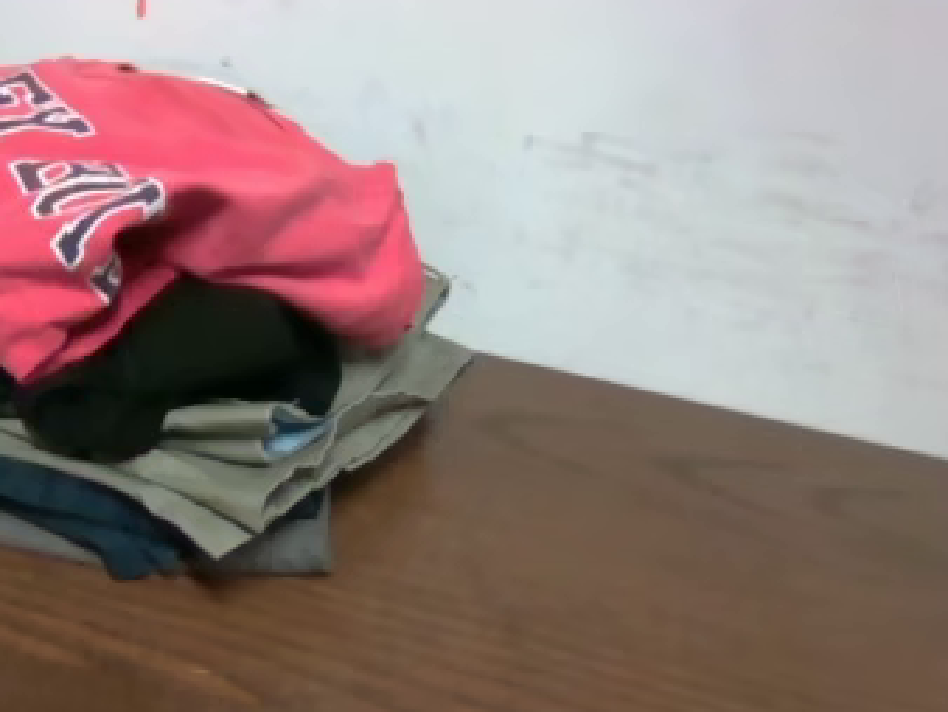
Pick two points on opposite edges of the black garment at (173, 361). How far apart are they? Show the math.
Real span ≈ 12.8 cm
Edge pixels: (18, 397), (324, 328)
Span in pixels = √((324 − 18)² + (397 − 328)²) = 314 px
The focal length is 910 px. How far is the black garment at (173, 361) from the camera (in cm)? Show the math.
Depth = focal length × real span / span in pixels = 910 × 12.8 / 314 = 37.1 cm
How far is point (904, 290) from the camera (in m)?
0.57
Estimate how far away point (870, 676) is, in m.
0.40
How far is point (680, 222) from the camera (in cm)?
56.5
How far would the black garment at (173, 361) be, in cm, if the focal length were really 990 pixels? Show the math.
Depth = focal length × real span / span in pixels = 990 × 12.8 / 314 = 40.4 cm
